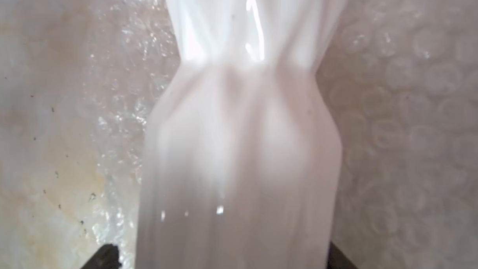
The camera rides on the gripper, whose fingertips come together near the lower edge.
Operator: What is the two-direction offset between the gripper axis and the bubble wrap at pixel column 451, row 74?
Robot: 8.1cm to the right / 6.0cm up.
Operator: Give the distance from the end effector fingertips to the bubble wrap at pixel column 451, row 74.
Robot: 10.3cm.
